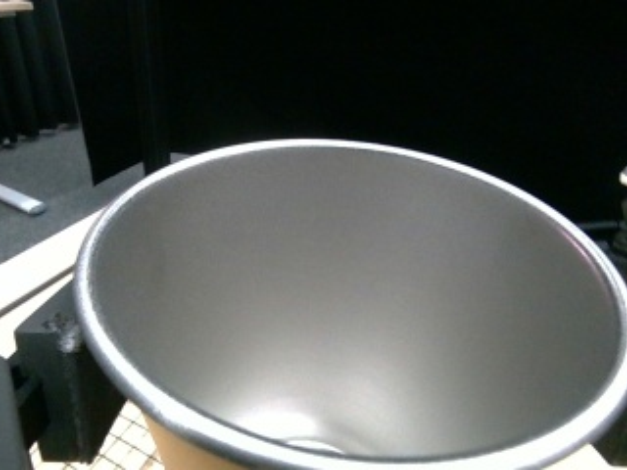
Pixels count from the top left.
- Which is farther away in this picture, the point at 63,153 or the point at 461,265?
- The point at 63,153.
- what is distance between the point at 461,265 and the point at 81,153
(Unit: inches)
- 91.9 inches.
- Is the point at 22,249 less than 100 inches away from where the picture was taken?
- Yes.
